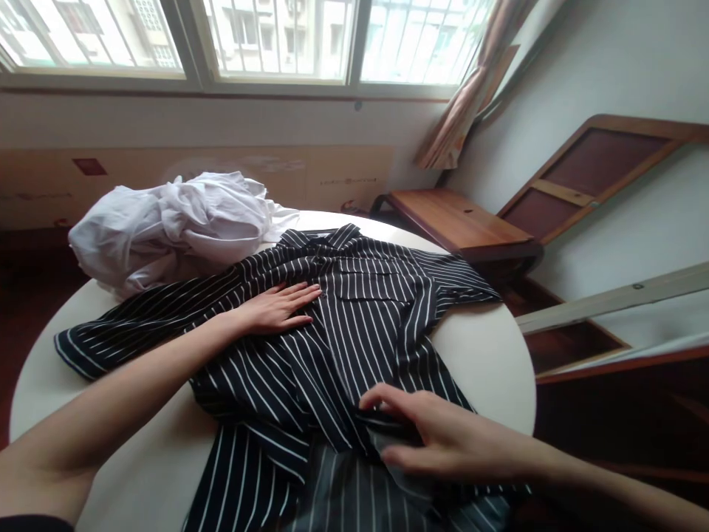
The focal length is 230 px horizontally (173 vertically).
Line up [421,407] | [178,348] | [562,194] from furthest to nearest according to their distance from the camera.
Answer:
[562,194], [178,348], [421,407]

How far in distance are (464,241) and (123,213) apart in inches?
45.59

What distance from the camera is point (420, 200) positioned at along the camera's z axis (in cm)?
138.6

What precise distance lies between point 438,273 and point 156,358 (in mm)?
496

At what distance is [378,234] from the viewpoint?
60.0 centimetres

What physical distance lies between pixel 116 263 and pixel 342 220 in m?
0.52

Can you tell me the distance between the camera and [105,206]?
351 mm

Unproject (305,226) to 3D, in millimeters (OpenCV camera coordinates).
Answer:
(-133, -142, 613)

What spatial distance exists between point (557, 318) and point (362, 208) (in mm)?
1276

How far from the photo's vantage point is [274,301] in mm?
379

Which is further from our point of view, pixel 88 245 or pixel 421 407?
pixel 88 245

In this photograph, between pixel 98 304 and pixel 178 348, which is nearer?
pixel 178 348

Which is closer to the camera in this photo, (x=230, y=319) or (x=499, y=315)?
(x=230, y=319)

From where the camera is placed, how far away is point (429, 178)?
1739 mm

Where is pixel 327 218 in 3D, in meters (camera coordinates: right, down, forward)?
(-0.082, -0.181, 0.665)

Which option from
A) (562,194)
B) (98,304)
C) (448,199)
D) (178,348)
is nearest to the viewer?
(178,348)

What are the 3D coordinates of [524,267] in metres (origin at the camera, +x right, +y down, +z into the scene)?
(0.828, 0.008, 1.315)

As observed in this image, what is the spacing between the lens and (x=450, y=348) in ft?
1.21

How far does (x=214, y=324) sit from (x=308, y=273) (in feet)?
0.69

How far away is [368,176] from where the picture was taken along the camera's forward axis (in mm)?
1540

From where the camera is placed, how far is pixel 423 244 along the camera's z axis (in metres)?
0.60

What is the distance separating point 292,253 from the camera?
488mm

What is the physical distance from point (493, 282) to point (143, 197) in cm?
159.1
